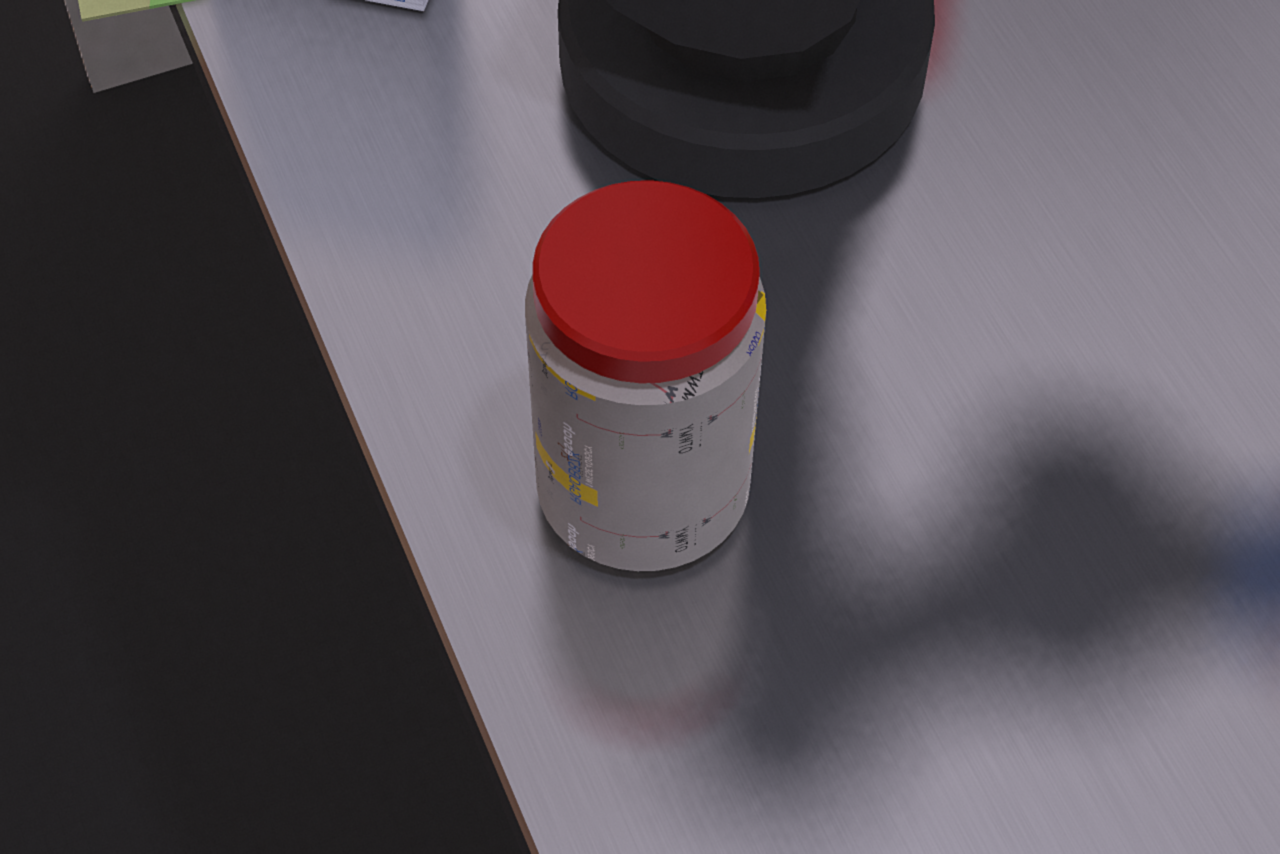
viewer distance to the jar seen at [644, 372] (millimetres) ... 611
sensor-to-surface at [695, 193] distance (millimetres) ... 638
the surface at [116, 406] camera distance (millimetres) ... 1612
the surface at [590, 540] z-depth (millimetres) ... 694
the surface at [945, 734] z-depth (millimetres) ... 677
distance from camera to the surface at [611, 495] (millimetres) ... 665
